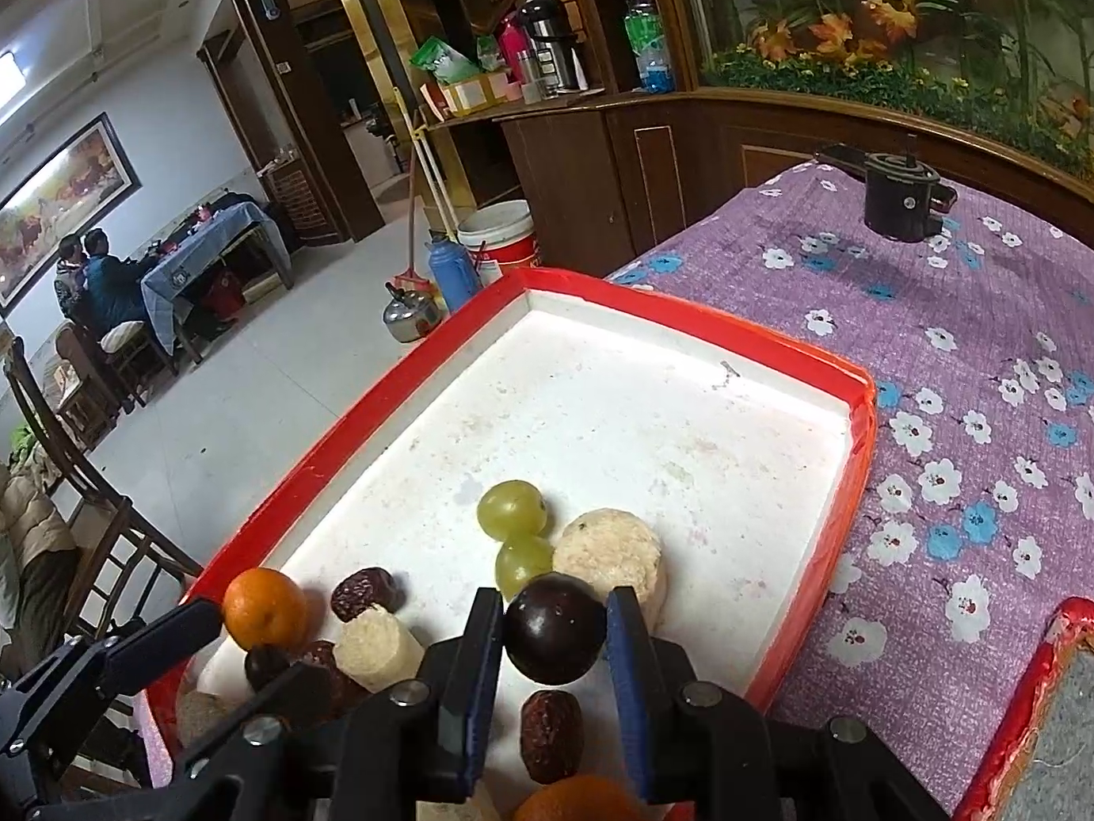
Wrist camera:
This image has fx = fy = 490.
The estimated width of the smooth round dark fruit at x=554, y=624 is 0.027 metres.
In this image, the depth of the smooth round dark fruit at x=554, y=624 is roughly 0.115 metres.
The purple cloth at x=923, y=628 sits 0.129 metres from the camera.
